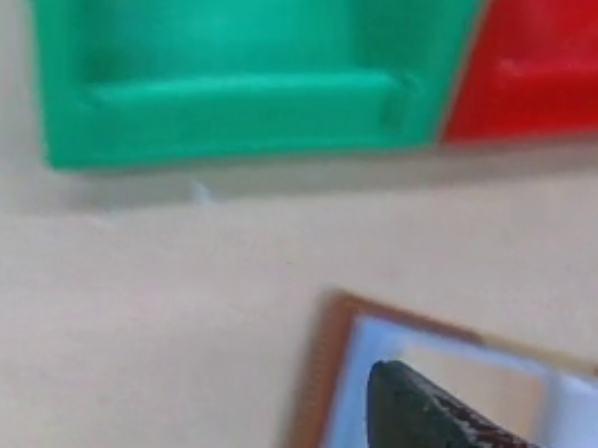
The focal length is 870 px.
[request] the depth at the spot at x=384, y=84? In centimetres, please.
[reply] 26.0 cm, roughly.
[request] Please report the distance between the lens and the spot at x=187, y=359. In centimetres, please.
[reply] The camera is 28.5 cm from the spot at x=187, y=359.
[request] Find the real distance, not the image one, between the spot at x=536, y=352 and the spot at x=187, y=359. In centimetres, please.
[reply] They're about 12.4 cm apart.
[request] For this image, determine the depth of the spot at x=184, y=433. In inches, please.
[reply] 11.1 in from the camera.
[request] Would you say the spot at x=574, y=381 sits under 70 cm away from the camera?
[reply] Yep
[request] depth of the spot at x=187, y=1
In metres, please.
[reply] Its depth is about 0.291 m.
